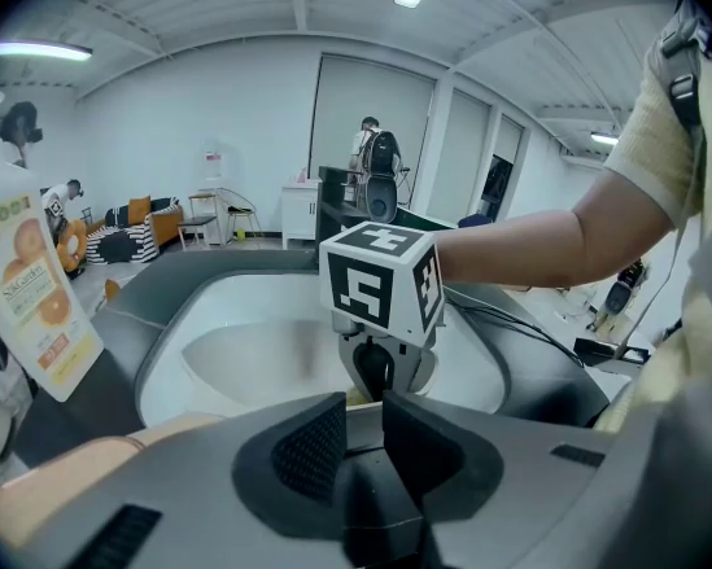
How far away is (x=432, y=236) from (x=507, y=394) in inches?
8.24

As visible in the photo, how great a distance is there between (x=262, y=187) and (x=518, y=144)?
4.124 metres

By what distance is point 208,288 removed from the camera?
0.981ft

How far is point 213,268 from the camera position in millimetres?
337

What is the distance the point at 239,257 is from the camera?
1.259 feet

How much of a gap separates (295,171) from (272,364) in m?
2.692

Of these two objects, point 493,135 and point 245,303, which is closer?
point 245,303

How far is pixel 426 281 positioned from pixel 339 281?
2.42 inches

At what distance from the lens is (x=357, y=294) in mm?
139

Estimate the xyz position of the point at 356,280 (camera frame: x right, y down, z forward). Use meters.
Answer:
(0.000, -0.003, 0.133)

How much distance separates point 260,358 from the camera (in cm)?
28.4

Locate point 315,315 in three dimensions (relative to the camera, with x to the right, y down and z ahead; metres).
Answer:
(-0.081, 0.062, 0.385)

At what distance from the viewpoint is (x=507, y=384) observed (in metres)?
0.189

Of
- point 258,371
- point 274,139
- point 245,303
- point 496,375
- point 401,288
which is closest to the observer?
point 401,288

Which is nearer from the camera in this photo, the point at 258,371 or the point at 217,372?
the point at 217,372

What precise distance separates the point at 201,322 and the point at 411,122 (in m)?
3.257

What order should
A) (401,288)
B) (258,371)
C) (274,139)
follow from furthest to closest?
(274,139) → (258,371) → (401,288)

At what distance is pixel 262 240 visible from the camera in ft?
8.513

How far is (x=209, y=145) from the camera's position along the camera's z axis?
6.234ft

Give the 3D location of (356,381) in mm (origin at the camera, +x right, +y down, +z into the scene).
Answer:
(0, 118, 220)

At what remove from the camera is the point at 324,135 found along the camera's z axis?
225.9cm

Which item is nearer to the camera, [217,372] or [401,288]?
[401,288]

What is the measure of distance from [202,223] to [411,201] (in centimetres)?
281.7
